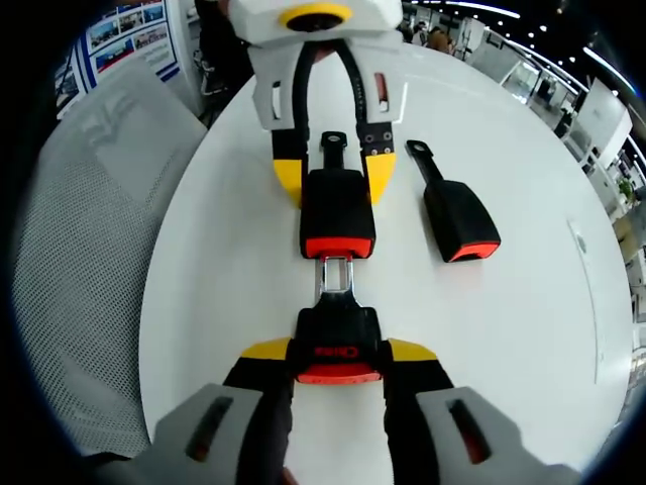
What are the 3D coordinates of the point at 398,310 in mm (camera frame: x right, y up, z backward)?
(46, -44, -138)

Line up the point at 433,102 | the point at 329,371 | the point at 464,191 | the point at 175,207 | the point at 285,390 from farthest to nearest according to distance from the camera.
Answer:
the point at 433,102 → the point at 175,207 → the point at 464,191 → the point at 329,371 → the point at 285,390

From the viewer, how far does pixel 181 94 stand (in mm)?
1211

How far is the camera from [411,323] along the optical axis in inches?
5.27

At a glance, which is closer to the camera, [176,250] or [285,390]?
[285,390]

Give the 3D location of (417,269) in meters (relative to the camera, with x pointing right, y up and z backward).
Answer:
(0.065, -0.017, -0.152)

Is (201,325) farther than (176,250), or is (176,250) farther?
(176,250)

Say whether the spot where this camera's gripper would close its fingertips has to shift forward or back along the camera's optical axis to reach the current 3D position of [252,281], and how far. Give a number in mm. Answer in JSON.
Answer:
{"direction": "forward", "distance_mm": 22}

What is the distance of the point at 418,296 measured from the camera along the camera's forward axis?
0.14m

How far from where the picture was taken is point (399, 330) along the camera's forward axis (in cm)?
13.2

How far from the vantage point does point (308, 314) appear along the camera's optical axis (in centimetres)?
12.3

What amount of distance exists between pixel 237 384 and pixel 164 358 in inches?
4.57

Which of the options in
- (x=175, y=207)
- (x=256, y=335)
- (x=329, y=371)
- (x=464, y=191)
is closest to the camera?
(x=329, y=371)

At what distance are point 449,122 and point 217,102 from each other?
1919mm

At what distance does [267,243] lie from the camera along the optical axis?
0.530ft

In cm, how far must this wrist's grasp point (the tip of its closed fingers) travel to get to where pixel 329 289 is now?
3.7

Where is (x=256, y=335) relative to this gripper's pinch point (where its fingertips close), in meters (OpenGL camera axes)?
(-0.054, 0.002, -0.004)

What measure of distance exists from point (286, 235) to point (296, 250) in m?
0.01

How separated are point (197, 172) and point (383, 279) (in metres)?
0.23

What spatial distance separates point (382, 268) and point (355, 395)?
0.09 m

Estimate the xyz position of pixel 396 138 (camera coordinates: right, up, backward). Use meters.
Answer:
(0.079, 0.132, -0.229)

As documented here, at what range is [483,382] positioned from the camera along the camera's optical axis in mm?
108

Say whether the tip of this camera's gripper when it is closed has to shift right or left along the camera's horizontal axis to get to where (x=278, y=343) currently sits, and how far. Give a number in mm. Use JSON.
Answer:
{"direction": "left", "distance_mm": 30}

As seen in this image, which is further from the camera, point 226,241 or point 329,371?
point 226,241

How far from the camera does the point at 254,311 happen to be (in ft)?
0.45

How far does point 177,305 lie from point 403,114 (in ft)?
1.19

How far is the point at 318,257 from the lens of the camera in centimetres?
15.1
